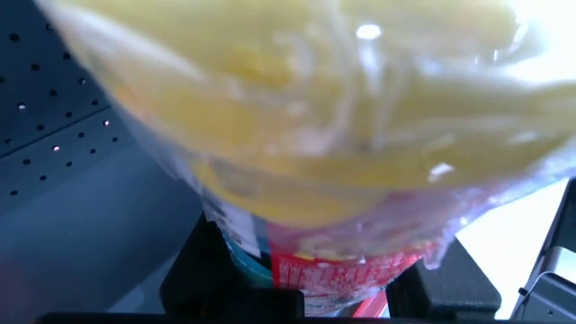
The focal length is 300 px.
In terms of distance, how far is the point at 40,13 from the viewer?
229 mm

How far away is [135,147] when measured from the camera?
1.085 feet
